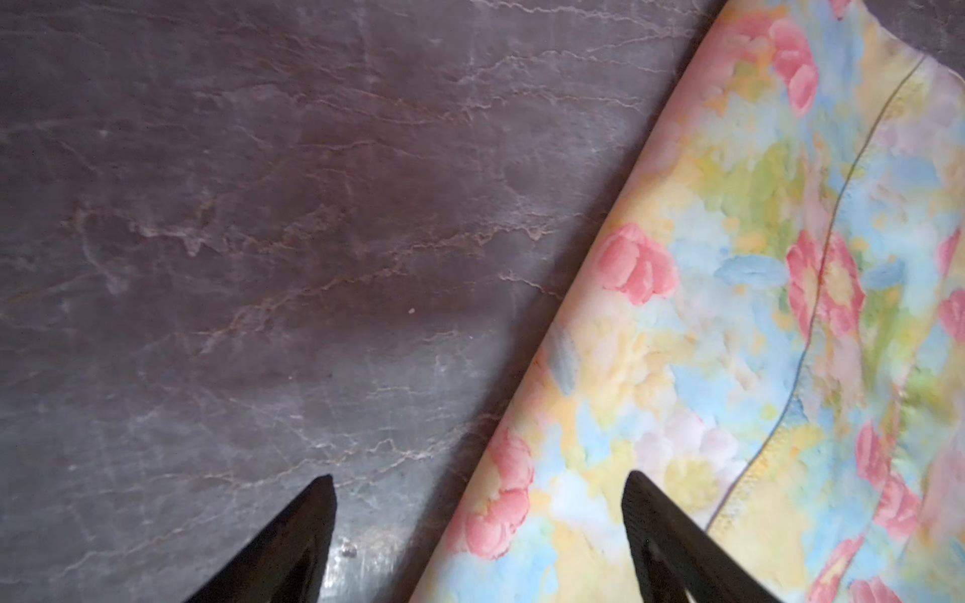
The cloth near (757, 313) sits 14.0 centimetres from the gripper's fingertips.
